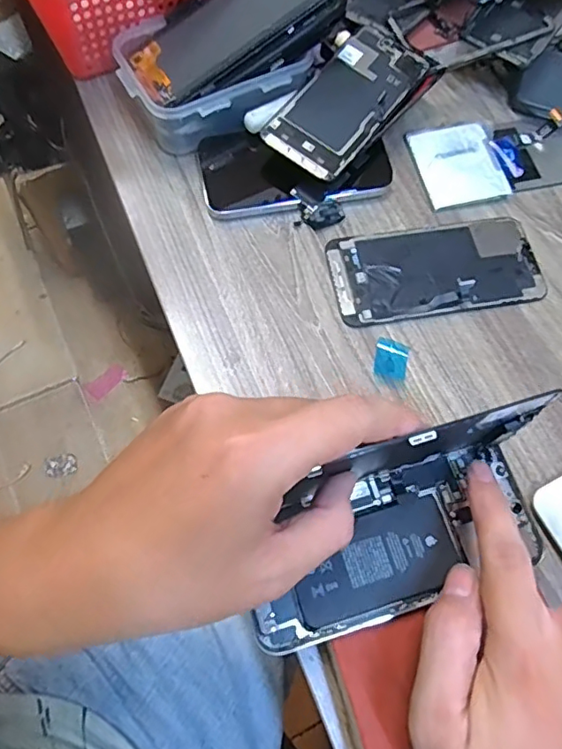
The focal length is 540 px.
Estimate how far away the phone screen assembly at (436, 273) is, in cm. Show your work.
Edges: (331, 285), (533, 254)
True size ≈ 15.1 cm
Apparent size = √((533 − 331)² + (285 − 254)²) = 204 px
Depth = focal length × true size ÷ apparent size = 540 × 15.1 ÷ 204 = 40.0 cm
